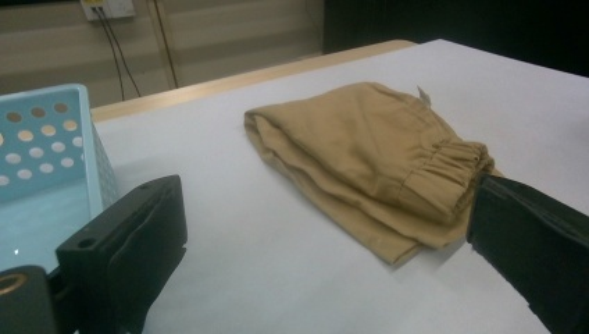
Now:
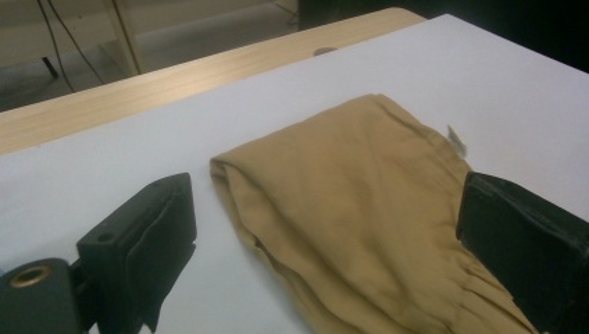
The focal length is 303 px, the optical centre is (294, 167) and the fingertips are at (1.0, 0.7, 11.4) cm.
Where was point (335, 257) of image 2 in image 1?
[328, 158]
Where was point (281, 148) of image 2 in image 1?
[295, 106]
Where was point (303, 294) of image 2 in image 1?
[305, 182]
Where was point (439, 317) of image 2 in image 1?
[396, 178]
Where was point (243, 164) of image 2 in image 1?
[267, 113]
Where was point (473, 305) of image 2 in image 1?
[420, 171]
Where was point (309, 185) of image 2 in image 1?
[313, 124]
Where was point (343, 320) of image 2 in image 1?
[332, 195]
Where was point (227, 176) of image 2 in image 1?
[255, 122]
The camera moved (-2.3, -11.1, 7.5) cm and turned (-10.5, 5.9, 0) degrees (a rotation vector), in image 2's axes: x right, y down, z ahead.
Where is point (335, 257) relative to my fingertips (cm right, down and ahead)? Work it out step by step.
In image 1: (328, 158)
Lens distortion: small
Corrected for the turn = (328, 158) rotated by (10.5, -5.9, 0) degrees = (297, 102)
Parallax in y = 102 - 257 = -155 px
Pixels from centre = 102 - 167 = -65 px
Depth = (focal length * move down - pixels from centre * move ahead) / parallax = (303 * (-11.1) - (-65) * 7.5) / (-155) = (-3363.3 - (-487.5)) / (-155) = -2875.8 / (-155) = 18.6 cm
Right of the camera = (x - centre x) * depth / focal length = (335 - 294) * 18.6 / 303 = 2.5 cm
Down from the camera = (y - centre y) * depth / focal length = (257 - 167) * 18.6 / 303 = 5.5 cm
Offset = (right, down, depth) - fingertips = (2.5, 5.5, 18.6) - (1.0, 0.7, 11.4) = (1.5, 4.8, 7.2) cm
Between the fingers? no
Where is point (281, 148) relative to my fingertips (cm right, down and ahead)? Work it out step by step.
In image 1: (295, 106)
Lens distortion: small
Corrected for the turn = (295, 106) rotated by (10.5, -5.9, 0) degrees = (263, 45)
Parallax in y = 45 - 148 = -103 px
Pixels from centre = 45 - 167 = -122 px
Depth = (focal length * move down - pixels from centre * move ahead) / parallax = (303 * (-11.1) - (-122) * 7.5) / (-103) = (-3363.3 - (-915)) / (-103) = -2448.3 / (-103) = 23.8 cm
Right of the camera = (x - centre x) * depth / focal length = (281 - 294) * 23.8 / 303 = -1.0 cm
Down from the camera = (y - centre y) * depth / focal length = (148 - 167) * 23.8 / 303 = -1.5 cm
Offset = (right, down, depth) - fingertips = (-1.0, -1.5, 23.8) - (1.0, 0.7, 11.4) = (-2.0, -2.2, 12.4) cm
Between the fingers? no
